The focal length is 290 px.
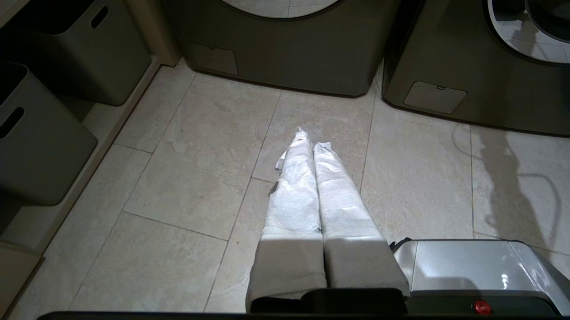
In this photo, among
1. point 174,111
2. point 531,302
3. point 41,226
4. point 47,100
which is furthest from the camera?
point 174,111

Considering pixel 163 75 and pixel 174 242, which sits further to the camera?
pixel 163 75

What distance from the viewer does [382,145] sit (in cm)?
101.2

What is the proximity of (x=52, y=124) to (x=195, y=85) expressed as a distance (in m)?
0.52

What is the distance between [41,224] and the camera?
2.840 ft

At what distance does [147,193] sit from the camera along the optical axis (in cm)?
95.0

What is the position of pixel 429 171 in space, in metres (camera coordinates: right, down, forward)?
(0.484, 0.031, 0.958)

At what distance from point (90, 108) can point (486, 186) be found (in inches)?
54.22

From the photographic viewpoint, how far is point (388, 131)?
103.7 cm

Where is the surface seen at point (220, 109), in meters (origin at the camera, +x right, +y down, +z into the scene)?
(-0.240, -0.203, 1.110)

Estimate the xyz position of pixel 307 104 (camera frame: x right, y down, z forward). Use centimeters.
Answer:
(9.2, -22.3, 110.9)

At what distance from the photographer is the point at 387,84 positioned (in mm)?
1039

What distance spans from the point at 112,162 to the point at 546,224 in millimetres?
1410

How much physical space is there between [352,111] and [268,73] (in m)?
0.34

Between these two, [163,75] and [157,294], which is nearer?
[157,294]

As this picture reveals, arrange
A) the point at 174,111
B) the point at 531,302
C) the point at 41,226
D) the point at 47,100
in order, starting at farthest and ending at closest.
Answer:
the point at 174,111
the point at 41,226
the point at 47,100
the point at 531,302

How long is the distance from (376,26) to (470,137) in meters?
0.54

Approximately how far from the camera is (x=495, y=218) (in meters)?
0.88

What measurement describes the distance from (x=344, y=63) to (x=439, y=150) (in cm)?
44.2

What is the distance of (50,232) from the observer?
86.6 cm

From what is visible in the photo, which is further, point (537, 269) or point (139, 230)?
point (139, 230)

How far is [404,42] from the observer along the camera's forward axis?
2.848ft

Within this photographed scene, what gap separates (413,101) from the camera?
3.325ft
